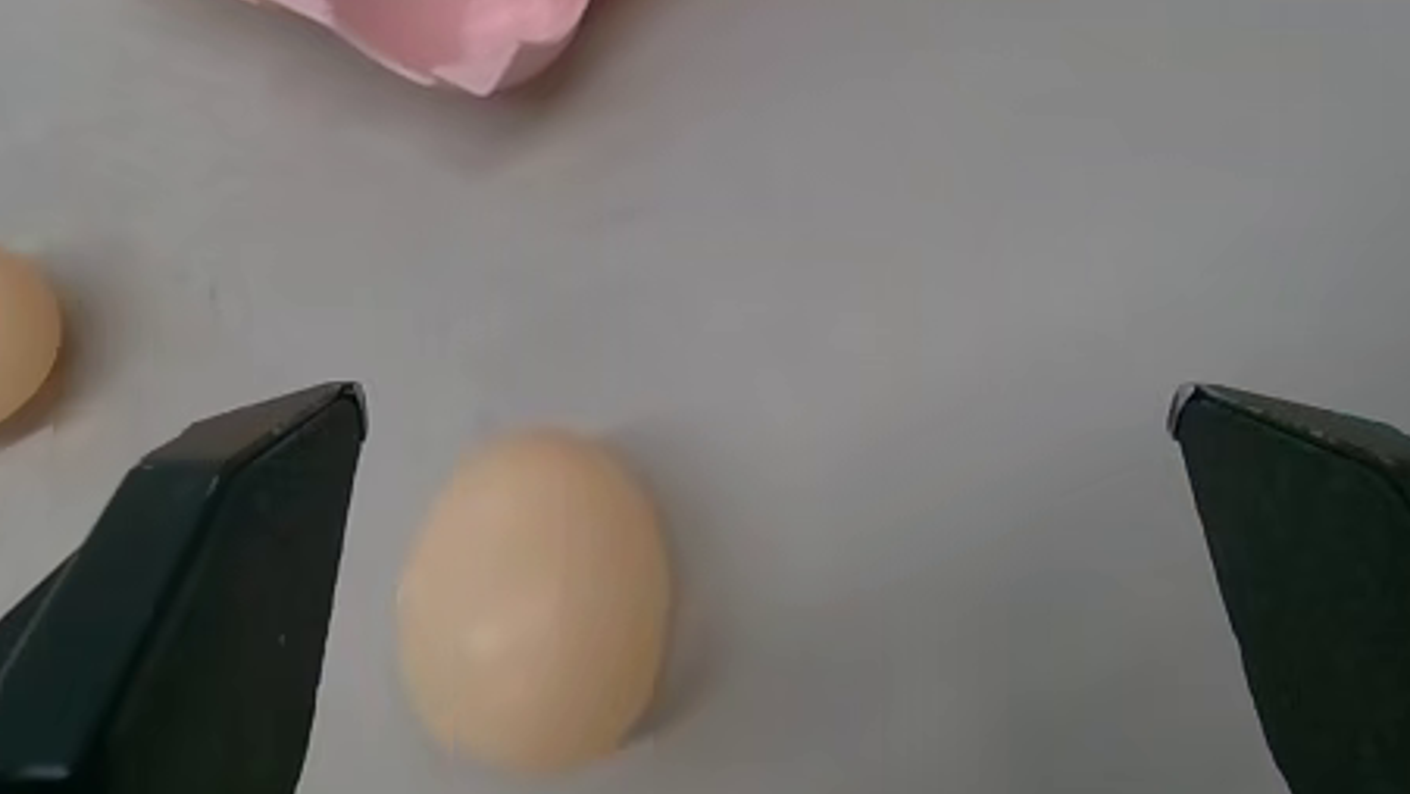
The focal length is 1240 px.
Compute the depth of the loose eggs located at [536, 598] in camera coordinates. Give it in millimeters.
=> Approximately 156 millimeters
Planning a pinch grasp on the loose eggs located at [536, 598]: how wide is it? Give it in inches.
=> Approximately 1.4 inches
